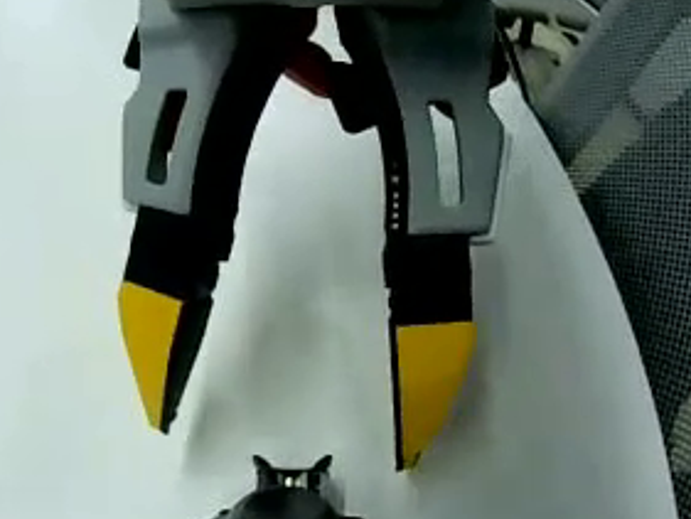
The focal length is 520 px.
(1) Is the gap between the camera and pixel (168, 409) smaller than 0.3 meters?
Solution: Yes.
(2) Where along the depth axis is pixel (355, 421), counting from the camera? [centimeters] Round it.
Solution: 18
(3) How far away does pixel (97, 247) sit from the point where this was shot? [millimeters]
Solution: 236
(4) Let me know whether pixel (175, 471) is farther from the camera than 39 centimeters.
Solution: No.
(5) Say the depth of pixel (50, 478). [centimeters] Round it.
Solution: 16
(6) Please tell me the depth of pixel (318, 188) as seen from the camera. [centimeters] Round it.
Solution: 27
